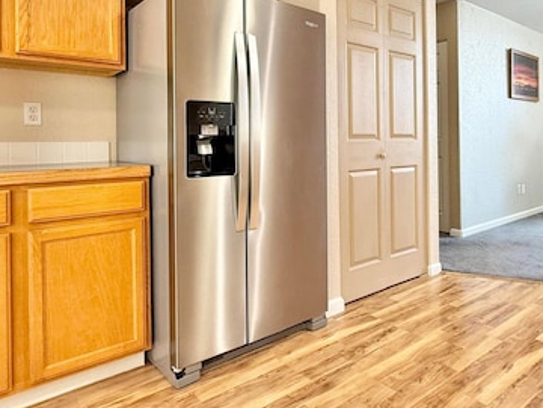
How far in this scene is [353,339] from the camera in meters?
2.44

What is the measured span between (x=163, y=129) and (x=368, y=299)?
177 cm

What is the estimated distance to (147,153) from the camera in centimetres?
222

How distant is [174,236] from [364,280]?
4.75 feet

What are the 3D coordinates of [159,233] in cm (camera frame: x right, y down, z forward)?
(-51, 12, 217)

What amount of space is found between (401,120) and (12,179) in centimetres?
237

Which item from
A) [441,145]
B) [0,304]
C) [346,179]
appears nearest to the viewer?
[0,304]

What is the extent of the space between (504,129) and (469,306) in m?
3.30

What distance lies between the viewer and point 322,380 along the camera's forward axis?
6.77 feet

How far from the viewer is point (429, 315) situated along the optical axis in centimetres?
266

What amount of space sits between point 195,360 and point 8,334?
2.40 ft

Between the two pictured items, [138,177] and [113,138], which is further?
[113,138]

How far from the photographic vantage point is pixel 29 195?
1917 millimetres

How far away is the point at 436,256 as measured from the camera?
136 inches

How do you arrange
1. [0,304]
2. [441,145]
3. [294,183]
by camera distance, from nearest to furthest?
1. [0,304]
2. [294,183]
3. [441,145]

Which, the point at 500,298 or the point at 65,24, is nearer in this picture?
the point at 65,24

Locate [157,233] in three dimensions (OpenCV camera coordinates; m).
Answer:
(-0.52, 0.12, 2.18)

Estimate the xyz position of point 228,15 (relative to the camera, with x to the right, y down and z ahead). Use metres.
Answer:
(-0.20, -0.90, 2.00)

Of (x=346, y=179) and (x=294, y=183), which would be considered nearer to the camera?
(x=294, y=183)

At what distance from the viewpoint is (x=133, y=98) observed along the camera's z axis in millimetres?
2341

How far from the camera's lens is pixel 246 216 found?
218cm

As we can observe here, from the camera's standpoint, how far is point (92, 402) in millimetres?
2067

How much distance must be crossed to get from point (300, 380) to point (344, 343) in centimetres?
40
